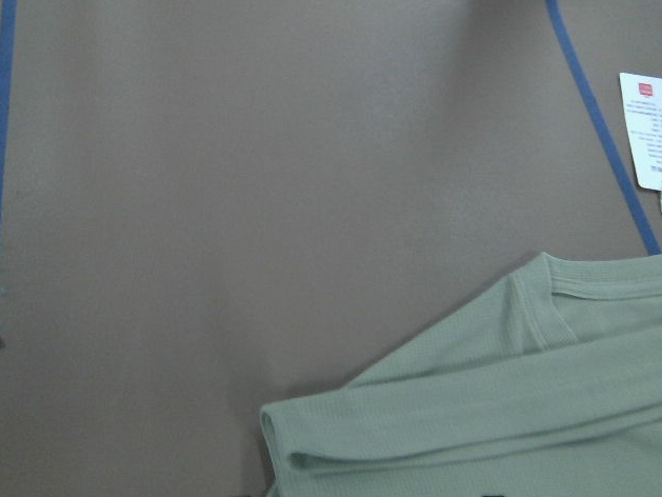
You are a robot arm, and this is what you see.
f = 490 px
The z-distance from the camera to the spot at pixel (x=638, y=22) is 39.0 cm.
The distance from the camera to the spot at pixel (x=653, y=254) is 31.2 cm.
As the crow flies, the spot at pixel (x=104, y=330) to the spot at pixel (x=549, y=418) is 24.6 cm.
The distance separating the spot at pixel (x=653, y=254) and the spot at pixel (x=565, y=346) is roughly 9.3 cm.
